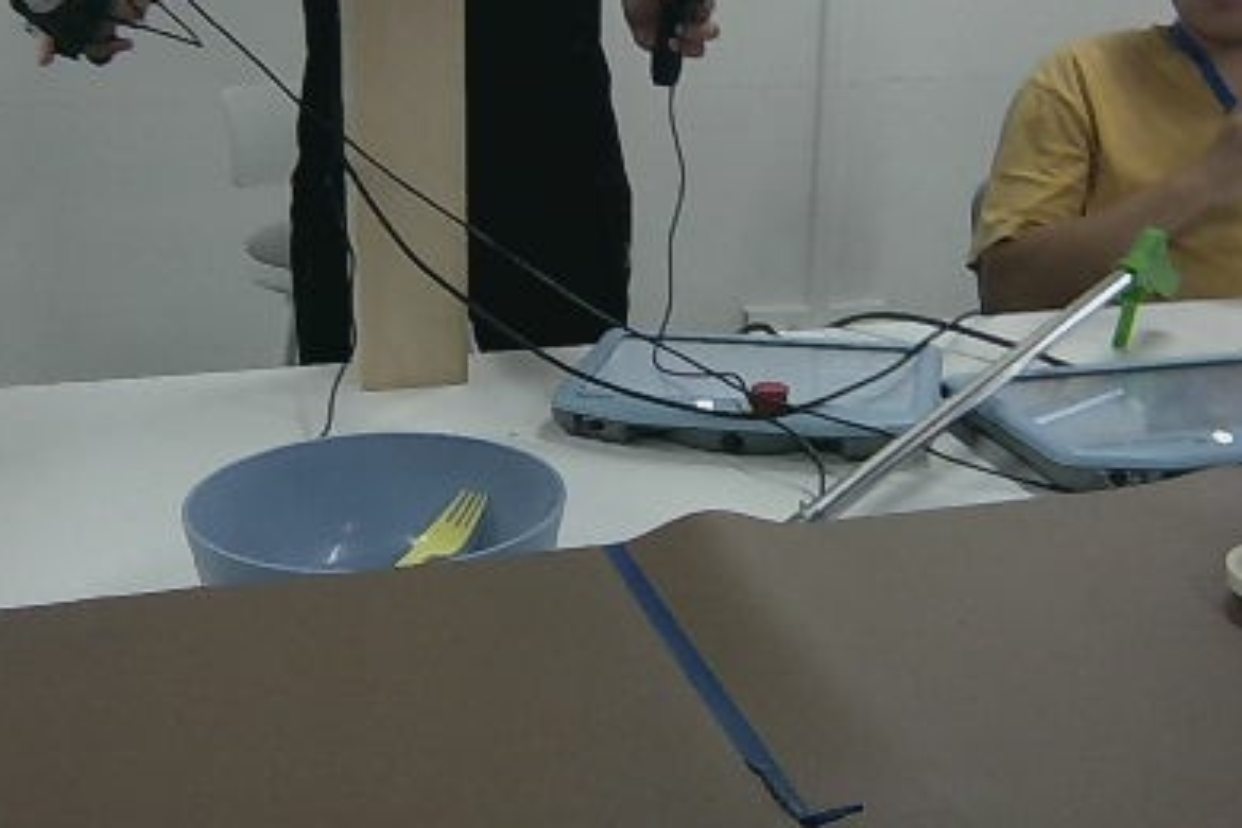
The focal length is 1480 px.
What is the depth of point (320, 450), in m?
0.84
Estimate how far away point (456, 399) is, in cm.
123.0
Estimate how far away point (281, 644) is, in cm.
59.4
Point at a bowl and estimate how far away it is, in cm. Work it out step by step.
Location: (335, 501)
Edges: (186, 522), (563, 480)
Span in pixels = sqrt((563 - 186)^2 + (522 - 480)^2) = 379 px
Physical span ≈ 19.5 cm
Depth = focal length * physical span / span in pixels = 1480 * 19.5 / 379 = 76.1 cm
